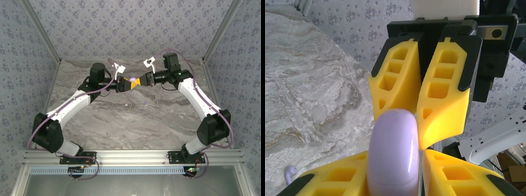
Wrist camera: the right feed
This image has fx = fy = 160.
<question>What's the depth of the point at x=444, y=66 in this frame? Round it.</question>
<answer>9 cm</answer>
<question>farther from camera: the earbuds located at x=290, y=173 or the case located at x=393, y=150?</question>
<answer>the earbuds</answer>
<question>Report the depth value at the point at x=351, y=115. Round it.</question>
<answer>47 cm</answer>
